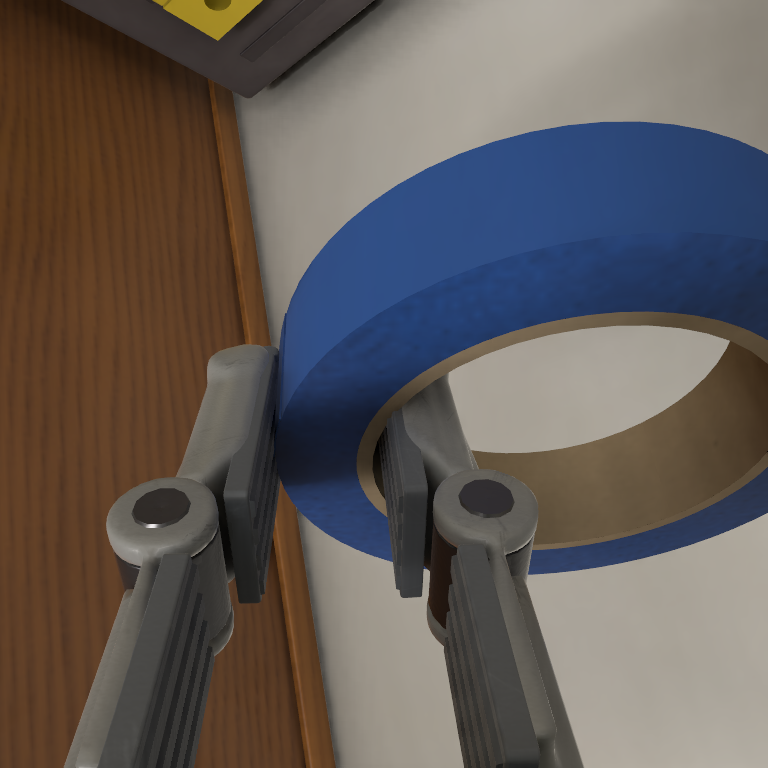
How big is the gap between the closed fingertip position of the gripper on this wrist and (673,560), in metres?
0.268

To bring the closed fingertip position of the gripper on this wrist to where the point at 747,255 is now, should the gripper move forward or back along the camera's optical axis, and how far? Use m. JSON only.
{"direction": "back", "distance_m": 0.039}

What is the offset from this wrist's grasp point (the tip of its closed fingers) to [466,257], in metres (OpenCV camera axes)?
(0.021, -0.028, -0.037)

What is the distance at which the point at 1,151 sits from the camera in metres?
0.412

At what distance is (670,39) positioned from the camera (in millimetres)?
371

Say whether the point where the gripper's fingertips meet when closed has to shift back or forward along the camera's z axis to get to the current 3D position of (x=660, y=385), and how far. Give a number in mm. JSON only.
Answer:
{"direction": "forward", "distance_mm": 222}

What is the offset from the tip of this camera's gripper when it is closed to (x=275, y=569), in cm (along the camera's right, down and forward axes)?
(-6.1, 11.2, 33.9)

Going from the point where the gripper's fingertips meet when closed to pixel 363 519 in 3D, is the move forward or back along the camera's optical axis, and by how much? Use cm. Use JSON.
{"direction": "forward", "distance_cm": 1.8}

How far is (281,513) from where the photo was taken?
0.486 metres

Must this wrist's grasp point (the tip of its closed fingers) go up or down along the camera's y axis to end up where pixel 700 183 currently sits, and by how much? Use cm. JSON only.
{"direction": "up", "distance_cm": 3.8}

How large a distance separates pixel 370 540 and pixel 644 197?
0.097m

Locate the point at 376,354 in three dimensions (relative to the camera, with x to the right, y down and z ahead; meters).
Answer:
(-0.001, -0.005, 0.110)

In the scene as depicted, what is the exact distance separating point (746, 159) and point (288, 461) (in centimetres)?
9.1

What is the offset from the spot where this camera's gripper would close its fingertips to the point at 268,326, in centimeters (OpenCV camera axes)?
(-7.6, -5.3, 39.9)

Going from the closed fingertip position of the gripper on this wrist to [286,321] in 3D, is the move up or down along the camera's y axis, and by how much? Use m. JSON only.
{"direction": "up", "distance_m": 0.022}

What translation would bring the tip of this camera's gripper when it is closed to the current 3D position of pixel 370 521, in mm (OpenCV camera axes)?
(7, 19, 19)

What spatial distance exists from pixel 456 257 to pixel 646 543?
0.104 metres

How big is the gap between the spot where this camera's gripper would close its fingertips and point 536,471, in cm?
6.6

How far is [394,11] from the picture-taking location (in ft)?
1.612

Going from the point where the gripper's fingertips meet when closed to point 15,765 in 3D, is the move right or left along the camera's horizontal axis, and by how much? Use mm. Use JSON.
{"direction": "left", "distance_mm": 155}
